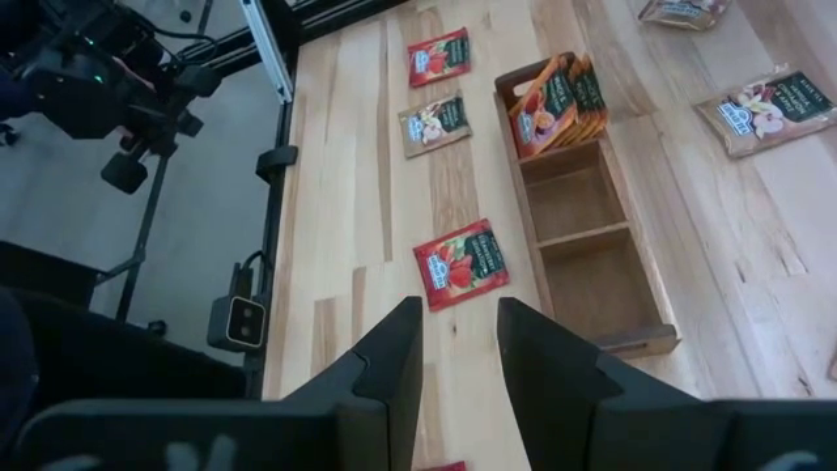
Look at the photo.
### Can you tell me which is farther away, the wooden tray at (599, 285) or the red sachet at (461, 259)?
the red sachet

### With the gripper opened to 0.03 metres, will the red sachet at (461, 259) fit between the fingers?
no

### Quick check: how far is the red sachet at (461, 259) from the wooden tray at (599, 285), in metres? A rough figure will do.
approx. 0.12 metres

